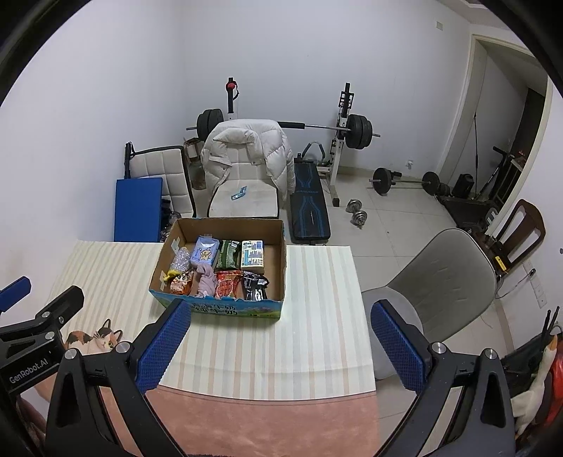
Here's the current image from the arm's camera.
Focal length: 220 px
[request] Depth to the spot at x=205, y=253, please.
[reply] Approx. 23.0 inches
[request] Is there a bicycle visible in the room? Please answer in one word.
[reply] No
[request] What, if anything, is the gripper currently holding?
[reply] Nothing
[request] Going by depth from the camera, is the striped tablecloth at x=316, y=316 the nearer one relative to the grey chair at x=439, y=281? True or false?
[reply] True
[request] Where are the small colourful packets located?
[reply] The small colourful packets are in the open cardboard box on the table.
